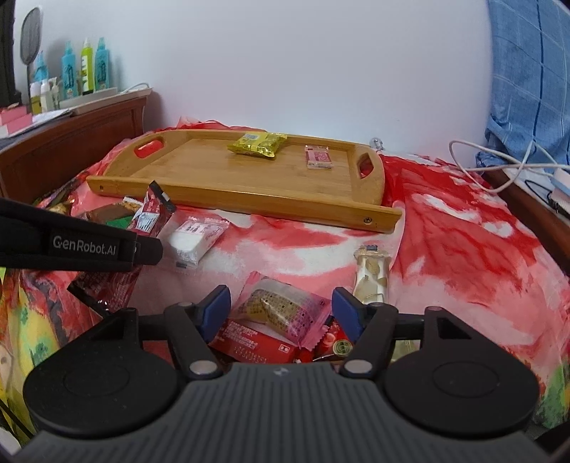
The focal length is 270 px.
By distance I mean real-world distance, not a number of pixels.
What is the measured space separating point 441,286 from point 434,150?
564mm

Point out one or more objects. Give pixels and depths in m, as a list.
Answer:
- yellow packet (257, 144): 0.394 m
- beige stick (371, 274): 0.186 m
- pink-wrapped cake (281, 310): 0.152 m
- small pink packet (319, 157): 0.386 m
- wooden tray (249, 203): 0.257 m
- long dark red packet (153, 210): 0.196 m

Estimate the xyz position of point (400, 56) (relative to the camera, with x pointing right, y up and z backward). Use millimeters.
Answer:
(288, 420, -504)

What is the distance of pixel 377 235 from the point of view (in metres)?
0.247

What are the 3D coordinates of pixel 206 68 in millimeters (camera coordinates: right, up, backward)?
(-207, 436, -610)

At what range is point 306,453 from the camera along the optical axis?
0.108 ft

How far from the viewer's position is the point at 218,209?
0.879 ft

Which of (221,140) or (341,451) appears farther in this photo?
(221,140)

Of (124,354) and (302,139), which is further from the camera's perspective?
(302,139)

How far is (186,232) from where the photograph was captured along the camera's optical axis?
0.701 feet

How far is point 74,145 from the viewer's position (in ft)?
1.361

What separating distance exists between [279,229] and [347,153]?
0.254m

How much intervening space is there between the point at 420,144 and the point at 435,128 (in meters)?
0.063

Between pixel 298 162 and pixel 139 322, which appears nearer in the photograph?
pixel 139 322

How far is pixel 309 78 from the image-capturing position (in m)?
0.588

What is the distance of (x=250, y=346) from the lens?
140mm

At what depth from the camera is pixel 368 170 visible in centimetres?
34.2

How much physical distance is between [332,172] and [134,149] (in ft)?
0.992
